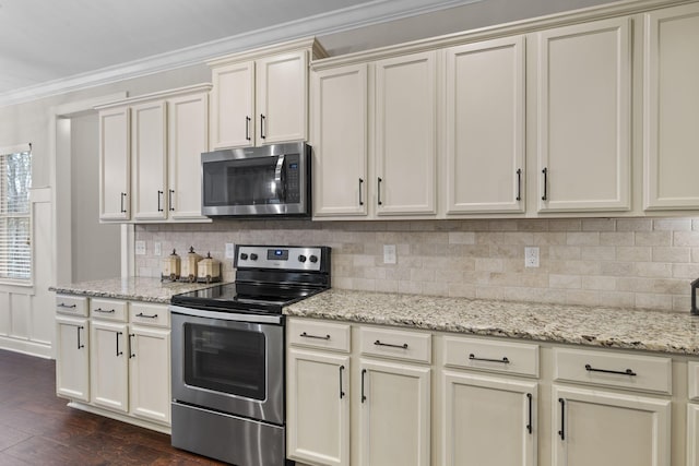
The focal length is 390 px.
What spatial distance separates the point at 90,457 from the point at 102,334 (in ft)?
2.49

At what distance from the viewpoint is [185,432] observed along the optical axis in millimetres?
2395

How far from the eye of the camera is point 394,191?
7.50ft

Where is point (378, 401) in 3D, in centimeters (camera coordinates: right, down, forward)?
(14, 84, 195)

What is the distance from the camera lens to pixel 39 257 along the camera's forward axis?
4.21m

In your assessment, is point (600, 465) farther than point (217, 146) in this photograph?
No

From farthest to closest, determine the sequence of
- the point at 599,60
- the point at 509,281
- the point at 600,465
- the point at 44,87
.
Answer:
the point at 44,87 → the point at 509,281 → the point at 599,60 → the point at 600,465

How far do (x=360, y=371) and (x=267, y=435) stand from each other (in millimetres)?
685

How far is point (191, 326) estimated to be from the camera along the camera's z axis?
238 centimetres

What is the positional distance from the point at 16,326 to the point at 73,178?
1838 mm

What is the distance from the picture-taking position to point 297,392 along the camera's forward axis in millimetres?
2113

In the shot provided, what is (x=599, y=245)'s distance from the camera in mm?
2148

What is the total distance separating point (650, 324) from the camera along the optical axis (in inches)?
68.7

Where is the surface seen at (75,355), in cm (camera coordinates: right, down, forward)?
(-198, 88, 284)

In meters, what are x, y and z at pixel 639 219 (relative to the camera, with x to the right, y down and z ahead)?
(1.53, -0.07, 2.07)

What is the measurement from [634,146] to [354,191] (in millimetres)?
1417

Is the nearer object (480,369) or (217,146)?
(480,369)

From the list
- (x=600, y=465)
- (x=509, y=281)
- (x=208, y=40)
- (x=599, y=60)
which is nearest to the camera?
(x=600, y=465)

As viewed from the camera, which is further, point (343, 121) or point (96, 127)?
point (96, 127)

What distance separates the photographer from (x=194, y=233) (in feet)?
10.8

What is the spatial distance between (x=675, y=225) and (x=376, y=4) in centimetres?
218

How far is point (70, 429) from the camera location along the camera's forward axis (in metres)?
2.69

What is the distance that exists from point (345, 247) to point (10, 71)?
3.77 metres
